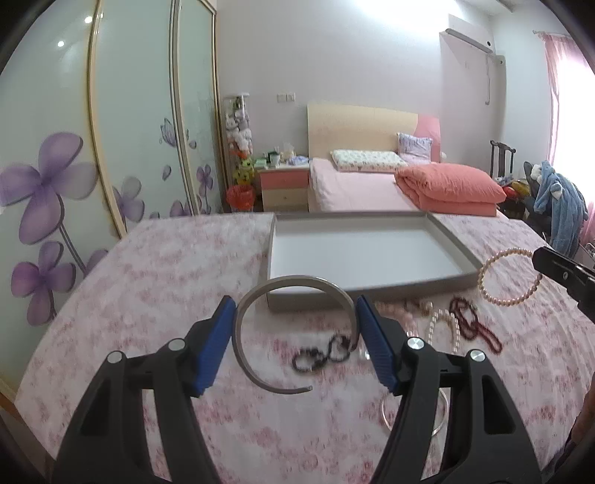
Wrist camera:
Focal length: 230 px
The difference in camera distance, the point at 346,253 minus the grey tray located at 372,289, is 11 cm.
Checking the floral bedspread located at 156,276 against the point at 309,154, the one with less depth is the floral bedspread located at 156,276.
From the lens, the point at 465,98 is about 174 cm away.
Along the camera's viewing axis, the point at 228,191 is 201 cm out.
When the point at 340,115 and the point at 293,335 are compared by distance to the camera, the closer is the point at 293,335.
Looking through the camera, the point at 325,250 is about 38 cm away.
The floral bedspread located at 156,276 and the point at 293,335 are 25 cm apart.
